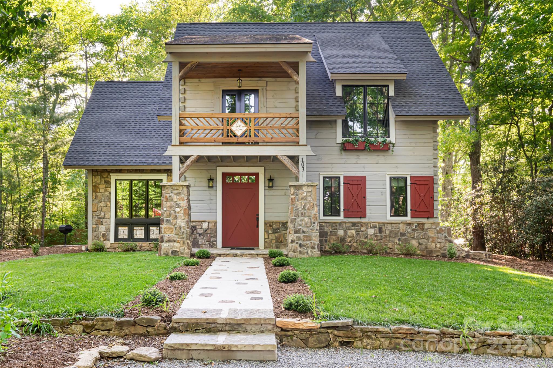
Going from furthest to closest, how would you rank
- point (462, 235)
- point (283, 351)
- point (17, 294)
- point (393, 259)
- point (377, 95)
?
point (462, 235)
point (377, 95)
point (393, 259)
point (17, 294)
point (283, 351)

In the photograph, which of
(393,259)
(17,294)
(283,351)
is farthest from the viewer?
(393,259)

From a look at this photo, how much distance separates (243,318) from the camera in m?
4.57

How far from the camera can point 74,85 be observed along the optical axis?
2106 cm

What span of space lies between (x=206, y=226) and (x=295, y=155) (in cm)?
372

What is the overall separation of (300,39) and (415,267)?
21.3 ft

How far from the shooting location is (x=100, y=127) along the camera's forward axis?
13195 millimetres

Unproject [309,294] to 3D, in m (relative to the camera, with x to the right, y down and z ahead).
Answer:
(0.51, 1.73, 5.63)

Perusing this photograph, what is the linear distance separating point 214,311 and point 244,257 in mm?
5080

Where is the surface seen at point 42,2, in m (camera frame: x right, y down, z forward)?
(-12.27, -9.50, 18.95)

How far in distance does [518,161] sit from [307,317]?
12.2 metres

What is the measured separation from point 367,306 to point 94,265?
20.7ft

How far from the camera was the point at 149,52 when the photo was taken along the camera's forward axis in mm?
22594

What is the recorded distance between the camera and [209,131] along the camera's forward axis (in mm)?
10477

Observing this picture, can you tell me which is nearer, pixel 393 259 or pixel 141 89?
pixel 393 259

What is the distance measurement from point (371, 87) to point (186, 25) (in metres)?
7.51

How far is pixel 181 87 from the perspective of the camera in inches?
451

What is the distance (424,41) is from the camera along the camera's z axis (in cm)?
1371

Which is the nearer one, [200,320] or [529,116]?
[200,320]

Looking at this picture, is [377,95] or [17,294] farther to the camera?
[377,95]

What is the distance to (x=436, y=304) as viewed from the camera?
5.26 metres

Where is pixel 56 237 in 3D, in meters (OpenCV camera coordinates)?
(-10.30, 2.50, 16.91)

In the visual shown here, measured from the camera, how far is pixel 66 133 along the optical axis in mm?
17859
